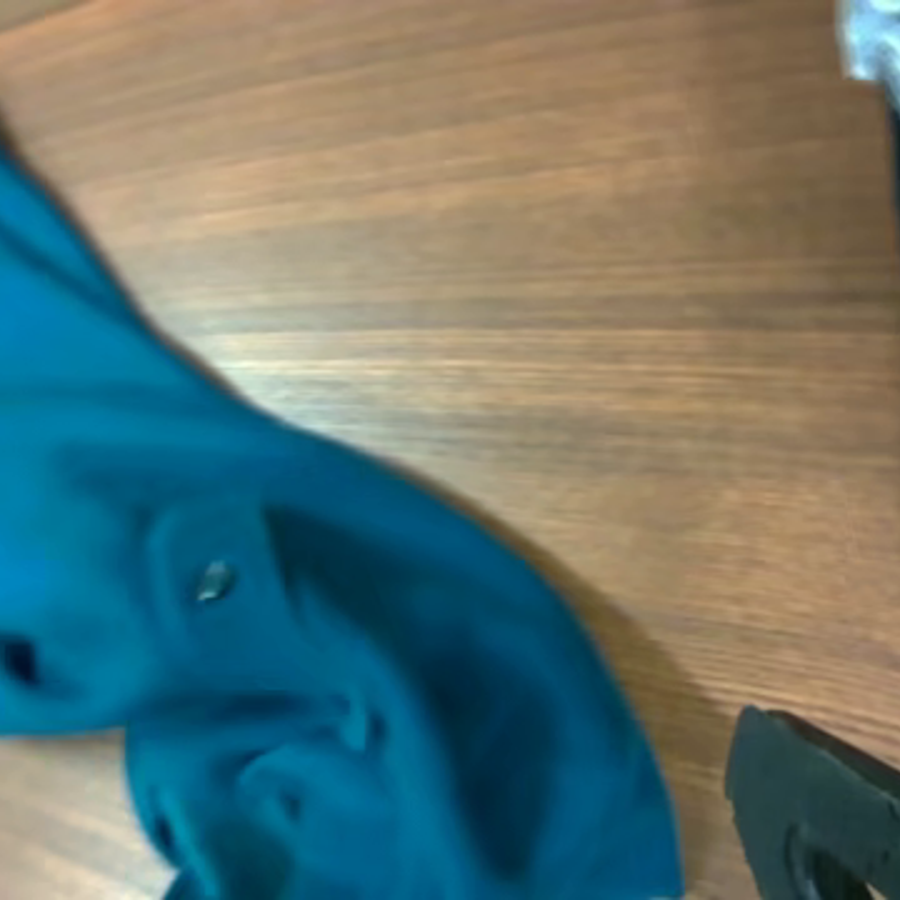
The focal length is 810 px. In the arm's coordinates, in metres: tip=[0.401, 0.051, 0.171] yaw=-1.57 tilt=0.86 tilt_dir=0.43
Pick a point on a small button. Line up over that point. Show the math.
Small button: pixel (218, 576)
Spot straight below the gripper: (575, 736)
Error right in the picture: about -0.081 m
Error up in the picture: about 0.039 m
Picture right, in the arm's axes = (cos(yaw), sin(yaw)) = (cos(-1.57), sin(-1.57)) = (0.001, -1.000)
Picture up, in the arm's axes = (-sin(yaw), cos(yaw)) = (1.000, 0.001)
Move = error right * picture right + error up * picture up = -0.081 * (0.001, -1.000) + 0.039 * (1.000, 0.001) = (0.039, 0.081) m
New position = tip + move = (0.401, 0.051) + (0.039, 0.081) = (0.440, 0.132) m
Distance to move = sqrt(0.039^2 + 0.081^2) = 0.090 m
Lined up to begin with (within 0.02 m)? 0.090 >= 0.02, so no
